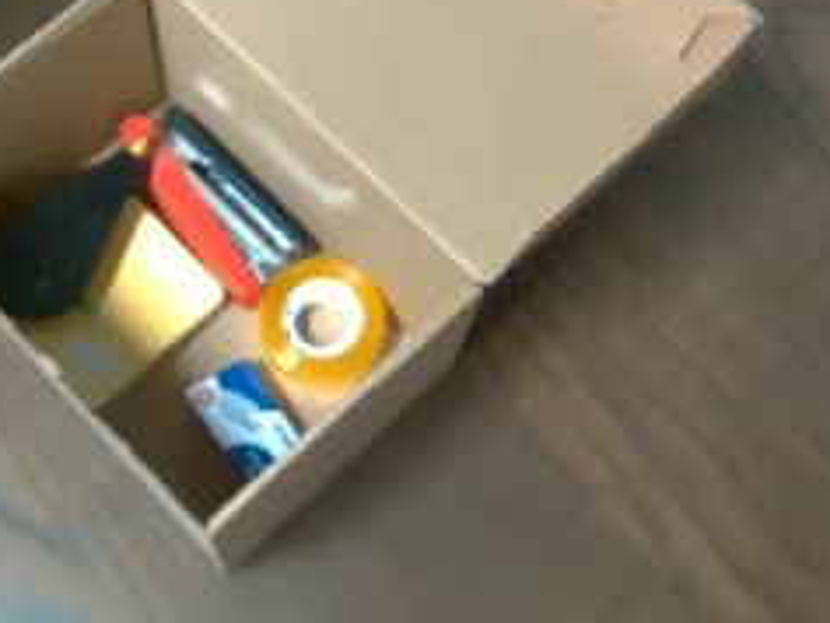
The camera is 19.0 inches above the table.
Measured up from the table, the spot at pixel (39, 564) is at 0.0 inches.
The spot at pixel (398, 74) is 3.9 inches above the table.
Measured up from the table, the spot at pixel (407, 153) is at 4.0 inches.
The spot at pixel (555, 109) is 3.9 inches above the table.
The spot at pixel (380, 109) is 3.9 inches above the table.
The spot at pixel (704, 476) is 0.0 inches above the table.
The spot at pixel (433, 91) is 3.9 inches above the table.
